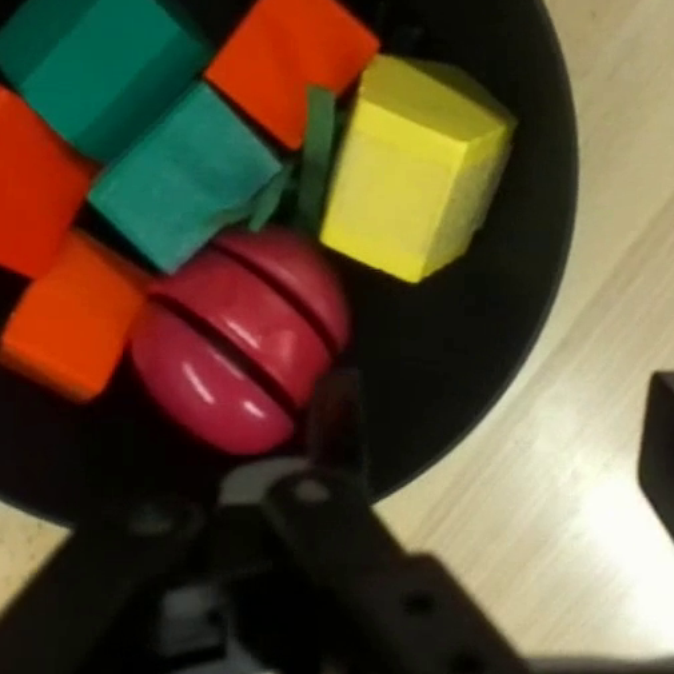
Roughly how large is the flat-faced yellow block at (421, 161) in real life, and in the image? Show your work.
Physical size ≈ 5.0 cm
Edge pixels: (389, 273), (449, 66)
Apparent size = √((449 - 389)² + (273 - 66)²) = 216 px
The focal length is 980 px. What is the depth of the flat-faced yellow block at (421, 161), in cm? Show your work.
Depth = focal length · physical size / apparent size = 980 · 5.0 / 216 = 22.7 cm
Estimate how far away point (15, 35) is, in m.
0.219
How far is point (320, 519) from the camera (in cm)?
11.7
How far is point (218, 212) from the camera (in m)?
0.229
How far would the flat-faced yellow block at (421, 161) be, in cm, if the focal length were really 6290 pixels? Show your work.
Depth = focal length · physical size / apparent size = 6290 · 5.0 / 216 = 145.6 cm
